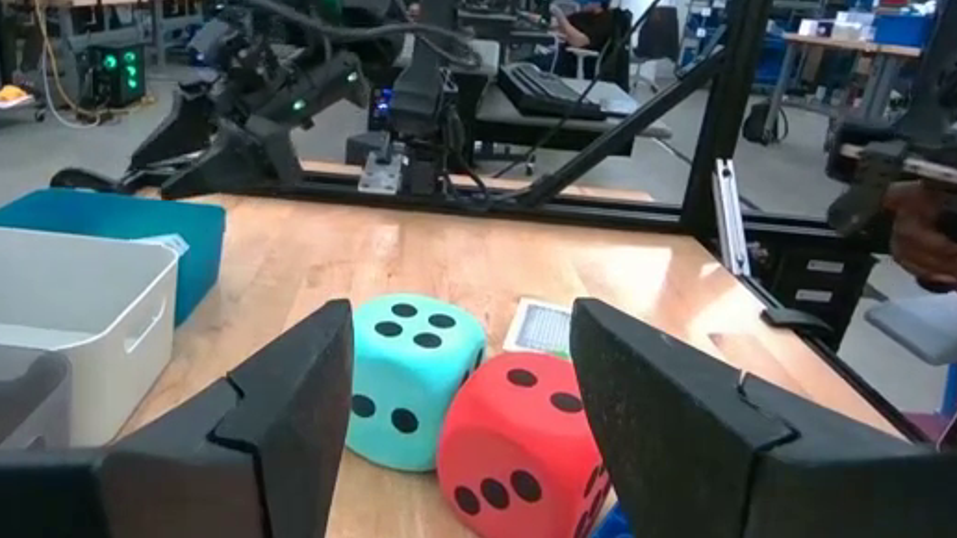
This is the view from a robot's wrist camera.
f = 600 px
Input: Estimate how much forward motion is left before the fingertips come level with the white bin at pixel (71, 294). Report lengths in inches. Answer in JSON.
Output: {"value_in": 12}
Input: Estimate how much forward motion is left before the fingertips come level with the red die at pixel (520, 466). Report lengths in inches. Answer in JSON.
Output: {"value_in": 5}
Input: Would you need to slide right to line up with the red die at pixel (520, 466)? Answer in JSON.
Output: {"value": true}
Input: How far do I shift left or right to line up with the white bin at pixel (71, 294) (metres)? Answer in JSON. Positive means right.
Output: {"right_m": -0.26}
